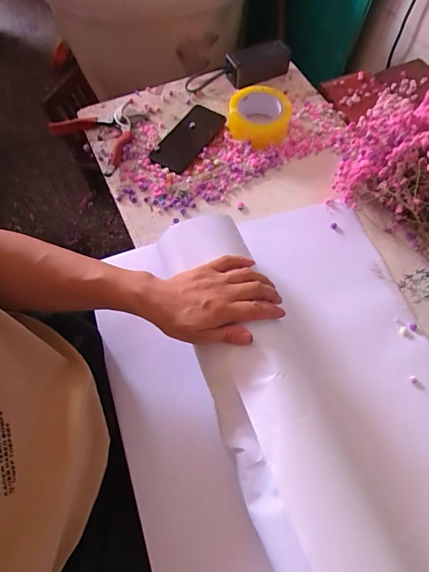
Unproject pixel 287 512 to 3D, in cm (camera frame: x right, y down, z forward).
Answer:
(7.3, 22.5, 37.2)

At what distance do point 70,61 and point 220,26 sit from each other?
97.3 centimetres

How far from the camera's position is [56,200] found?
1389mm

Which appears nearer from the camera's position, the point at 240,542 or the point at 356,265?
the point at 240,542

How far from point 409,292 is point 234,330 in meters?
0.313

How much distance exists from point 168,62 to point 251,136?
60.3cm

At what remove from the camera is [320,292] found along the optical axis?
1.832ft

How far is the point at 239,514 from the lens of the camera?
465 millimetres

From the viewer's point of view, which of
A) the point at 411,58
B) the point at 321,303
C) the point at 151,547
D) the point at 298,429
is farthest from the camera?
the point at 411,58

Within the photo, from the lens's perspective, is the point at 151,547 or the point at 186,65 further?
the point at 186,65

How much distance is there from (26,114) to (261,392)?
5.951 ft

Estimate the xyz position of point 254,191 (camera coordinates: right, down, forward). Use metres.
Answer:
(0.073, -0.172, 0.683)

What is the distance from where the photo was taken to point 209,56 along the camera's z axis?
45.20 inches

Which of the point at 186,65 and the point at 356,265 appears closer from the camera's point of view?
the point at 356,265

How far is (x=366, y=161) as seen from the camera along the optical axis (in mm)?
625

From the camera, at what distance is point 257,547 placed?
43.9 cm

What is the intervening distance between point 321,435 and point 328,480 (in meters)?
0.045

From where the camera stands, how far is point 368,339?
53.3 cm

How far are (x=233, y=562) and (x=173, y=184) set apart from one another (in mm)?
561

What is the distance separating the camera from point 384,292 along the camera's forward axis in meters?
0.571

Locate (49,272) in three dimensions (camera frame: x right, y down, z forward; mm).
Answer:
(-190, -16, 431)

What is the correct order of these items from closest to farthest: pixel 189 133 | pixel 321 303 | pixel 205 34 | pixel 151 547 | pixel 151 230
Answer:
pixel 151 547 → pixel 321 303 → pixel 151 230 → pixel 189 133 → pixel 205 34

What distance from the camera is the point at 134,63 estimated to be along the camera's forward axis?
1130mm
